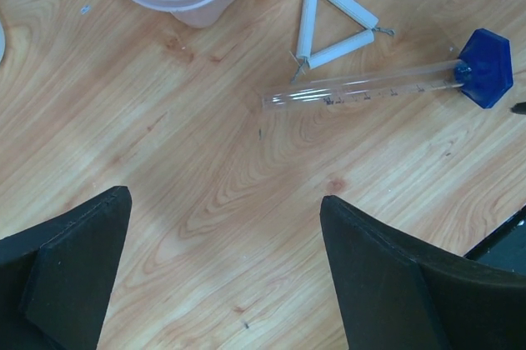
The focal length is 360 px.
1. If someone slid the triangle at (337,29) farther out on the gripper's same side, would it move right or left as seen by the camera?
Right.
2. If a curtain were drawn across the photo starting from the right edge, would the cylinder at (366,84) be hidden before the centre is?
Yes.
